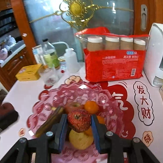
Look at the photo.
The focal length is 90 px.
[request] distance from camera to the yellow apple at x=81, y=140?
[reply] About 183mm.
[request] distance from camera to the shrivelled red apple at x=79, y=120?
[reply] About 103mm.
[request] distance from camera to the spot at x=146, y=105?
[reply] About 293mm.
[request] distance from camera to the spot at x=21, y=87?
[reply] About 471mm.
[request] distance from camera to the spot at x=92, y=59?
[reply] About 339mm.
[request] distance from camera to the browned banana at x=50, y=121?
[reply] About 205mm.
